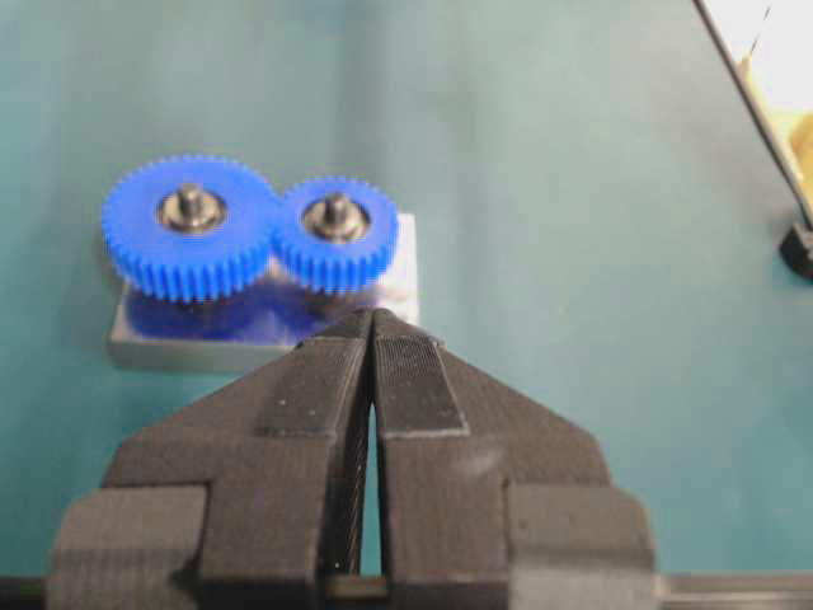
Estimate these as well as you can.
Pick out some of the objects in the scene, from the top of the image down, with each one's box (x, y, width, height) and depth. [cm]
blue plastic gear: [102, 156, 179, 148]; 37.3 cm
blue plastic gear: [272, 177, 126, 117]; 38.3 cm
silver metal block: [109, 214, 310, 158]; 41.0 cm

